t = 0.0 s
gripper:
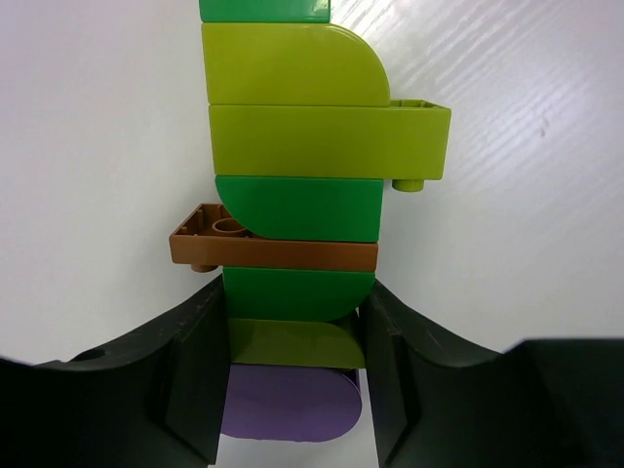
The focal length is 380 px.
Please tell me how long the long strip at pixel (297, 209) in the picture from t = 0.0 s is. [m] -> 0.045 m
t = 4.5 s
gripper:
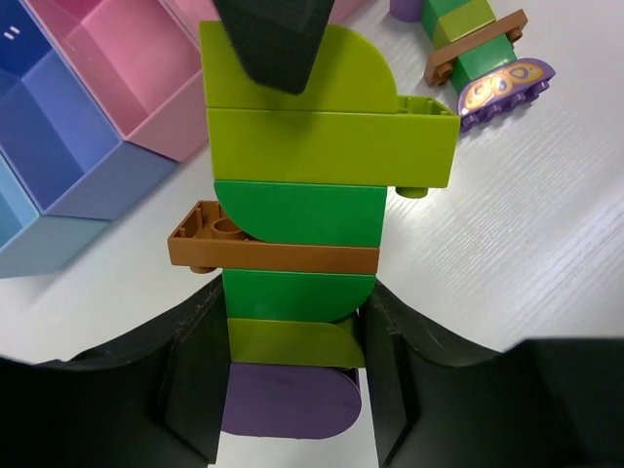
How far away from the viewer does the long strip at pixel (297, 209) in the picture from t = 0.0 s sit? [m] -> 0.110 m
